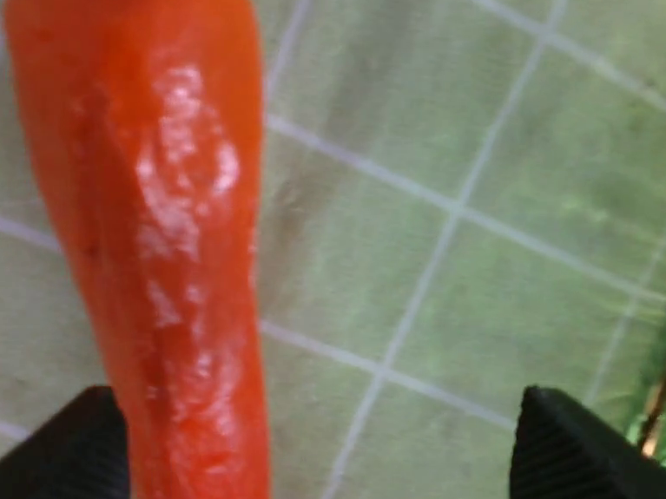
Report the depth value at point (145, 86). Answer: That's 10.6 cm.
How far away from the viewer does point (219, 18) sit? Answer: That's 11.5 cm.
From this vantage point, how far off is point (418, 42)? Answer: 15.7 cm.
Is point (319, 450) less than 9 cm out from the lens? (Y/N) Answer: N.
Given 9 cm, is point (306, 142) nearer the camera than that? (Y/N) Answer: N.
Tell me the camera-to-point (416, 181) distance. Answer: Somewhere near 16.2 cm.
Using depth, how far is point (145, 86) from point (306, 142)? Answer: Best guess: 5.3 cm.
